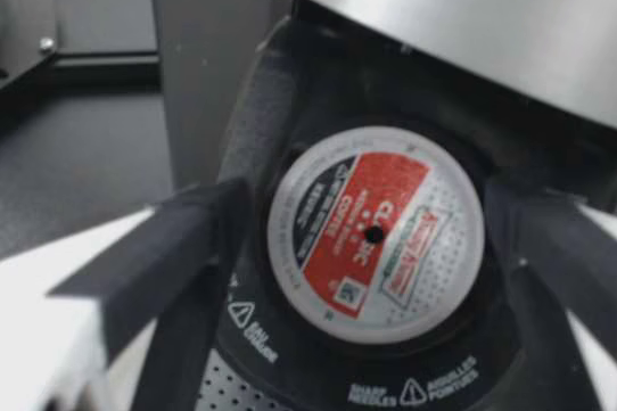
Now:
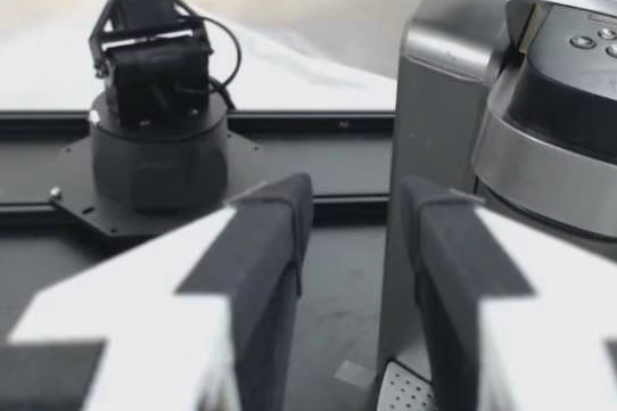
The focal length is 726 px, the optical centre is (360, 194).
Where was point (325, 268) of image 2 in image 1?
[131, 156]
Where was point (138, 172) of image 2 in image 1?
out of view
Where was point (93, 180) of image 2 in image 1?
out of view
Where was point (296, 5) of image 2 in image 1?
out of view
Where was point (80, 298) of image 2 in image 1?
on the gripper
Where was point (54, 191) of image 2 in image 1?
out of view
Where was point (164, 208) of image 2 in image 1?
out of view
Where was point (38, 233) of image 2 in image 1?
out of view
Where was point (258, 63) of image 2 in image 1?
out of view
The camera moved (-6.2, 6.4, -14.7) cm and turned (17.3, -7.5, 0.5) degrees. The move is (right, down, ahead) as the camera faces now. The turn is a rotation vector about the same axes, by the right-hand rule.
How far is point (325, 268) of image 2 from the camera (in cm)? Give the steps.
In image 1: (131, 156)
Lens distortion: small
With the camera's turn undone = (131, 156) rotated by (-17.3, 7.5, -0.5) degrees = (228, 379)
Parallax in y = 379 - 268 = 111 px
Pixels from centre = 379 - 194 = 185 px
Depth = (focal length * move down - pixels from centre * move ahead) / parallax = (726 * 6.4 - 185 * (-14.7)) / 111 = (4646.4 - (-2719.5)) / 111 = 7365.9 / 111 = 66.4 cm
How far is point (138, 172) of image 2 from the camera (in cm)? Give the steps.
In image 1: out of view, so can't triangulate
Estimated depth ≈ 65.1 cm
